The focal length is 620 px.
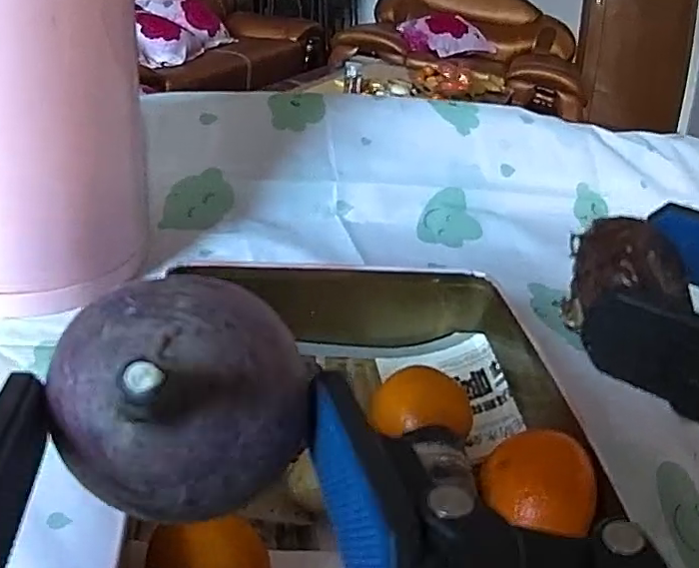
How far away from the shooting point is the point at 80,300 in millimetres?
287

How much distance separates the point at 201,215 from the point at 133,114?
105 millimetres

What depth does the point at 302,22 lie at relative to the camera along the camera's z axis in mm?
3530

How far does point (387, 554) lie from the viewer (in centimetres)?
7.8

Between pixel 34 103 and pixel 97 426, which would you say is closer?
pixel 97 426

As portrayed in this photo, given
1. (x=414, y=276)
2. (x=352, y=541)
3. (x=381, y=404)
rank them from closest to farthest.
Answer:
(x=352, y=541) < (x=381, y=404) < (x=414, y=276)

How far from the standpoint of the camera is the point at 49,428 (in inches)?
4.03

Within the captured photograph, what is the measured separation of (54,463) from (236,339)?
14.3 centimetres

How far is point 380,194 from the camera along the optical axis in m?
0.43

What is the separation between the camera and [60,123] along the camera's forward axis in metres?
0.25

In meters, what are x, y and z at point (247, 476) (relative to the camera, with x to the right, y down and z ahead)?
(-0.017, 0.034, 0.103)

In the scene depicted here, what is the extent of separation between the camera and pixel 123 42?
268 mm

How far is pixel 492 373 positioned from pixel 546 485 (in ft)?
0.31

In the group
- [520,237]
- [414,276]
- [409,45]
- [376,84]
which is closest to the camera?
[414,276]

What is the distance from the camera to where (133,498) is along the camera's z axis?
0.10 metres

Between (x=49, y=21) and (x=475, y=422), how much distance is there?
25.3cm

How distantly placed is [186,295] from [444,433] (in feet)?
0.40

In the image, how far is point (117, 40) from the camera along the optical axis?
0.26 meters

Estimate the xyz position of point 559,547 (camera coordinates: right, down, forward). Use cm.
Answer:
(3.4, 3.9, 8.3)

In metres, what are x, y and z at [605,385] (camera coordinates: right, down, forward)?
(0.136, 0.053, 0.297)

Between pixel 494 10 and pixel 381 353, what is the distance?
3891mm

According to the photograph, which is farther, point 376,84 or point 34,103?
point 376,84

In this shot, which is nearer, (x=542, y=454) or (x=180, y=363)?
(x=180, y=363)
